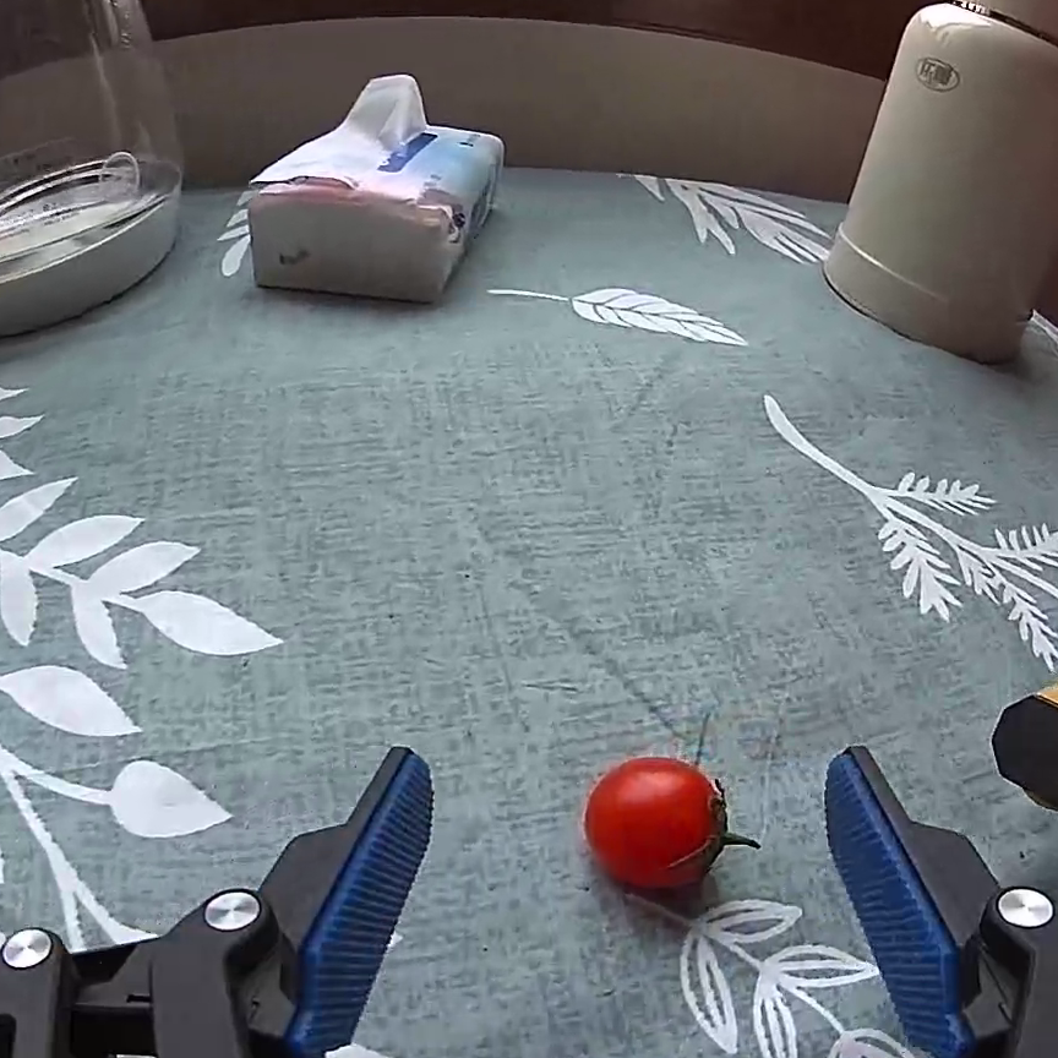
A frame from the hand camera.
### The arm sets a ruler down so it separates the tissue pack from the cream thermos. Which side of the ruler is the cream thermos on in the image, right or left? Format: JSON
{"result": "right"}

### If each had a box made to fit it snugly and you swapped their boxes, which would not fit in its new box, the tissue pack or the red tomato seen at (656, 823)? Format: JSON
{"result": "the tissue pack"}

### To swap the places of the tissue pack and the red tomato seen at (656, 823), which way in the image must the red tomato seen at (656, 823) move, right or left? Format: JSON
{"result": "left"}

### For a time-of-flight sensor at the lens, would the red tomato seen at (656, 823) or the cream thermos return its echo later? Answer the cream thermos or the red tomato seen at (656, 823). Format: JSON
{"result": "the cream thermos"}

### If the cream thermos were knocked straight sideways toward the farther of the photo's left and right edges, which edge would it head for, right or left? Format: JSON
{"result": "left"}

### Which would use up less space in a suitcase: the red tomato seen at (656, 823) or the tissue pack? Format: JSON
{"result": "the red tomato"}

